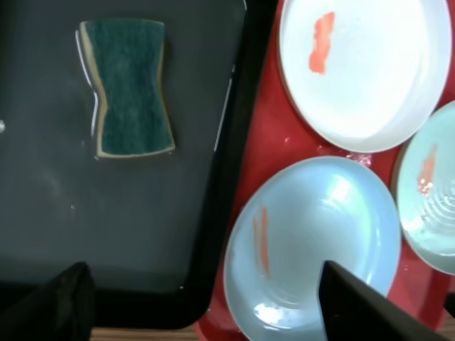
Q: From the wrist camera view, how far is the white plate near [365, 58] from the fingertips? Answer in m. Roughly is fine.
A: 0.28m.
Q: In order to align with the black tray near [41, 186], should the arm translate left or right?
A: Left.
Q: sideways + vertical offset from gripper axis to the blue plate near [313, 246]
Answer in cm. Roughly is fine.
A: Right 10cm / down 13cm.
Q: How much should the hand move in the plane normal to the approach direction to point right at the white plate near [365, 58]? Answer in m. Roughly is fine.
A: Right 0.15m / up 0.03m.
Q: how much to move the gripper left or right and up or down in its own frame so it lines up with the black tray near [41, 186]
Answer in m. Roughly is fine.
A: Left 0.12m / down 0.04m.
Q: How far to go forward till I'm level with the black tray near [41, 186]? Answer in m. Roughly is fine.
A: 0.12m.
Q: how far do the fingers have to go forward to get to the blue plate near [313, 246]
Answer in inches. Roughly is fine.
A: 7in.
